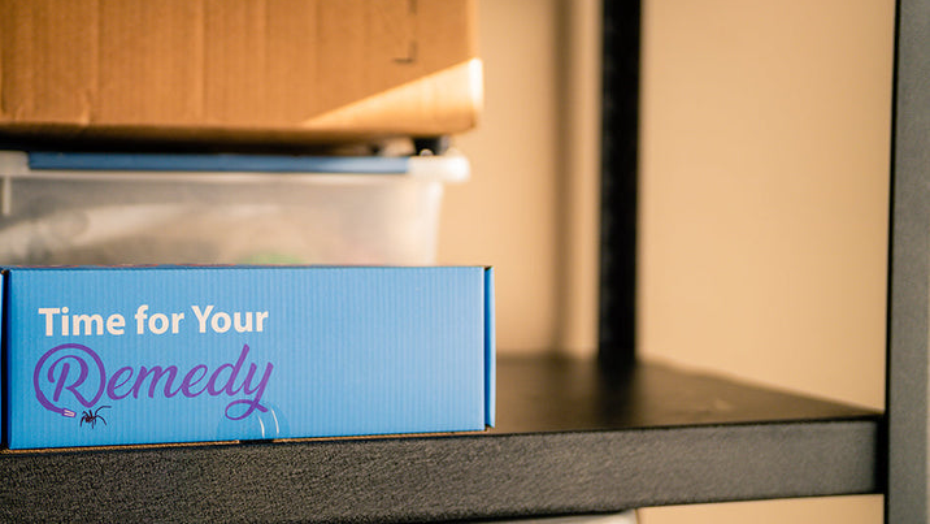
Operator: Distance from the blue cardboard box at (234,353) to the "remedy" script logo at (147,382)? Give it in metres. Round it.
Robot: 0.05 meters.
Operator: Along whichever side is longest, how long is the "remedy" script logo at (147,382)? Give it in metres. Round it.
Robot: 0.13 meters.
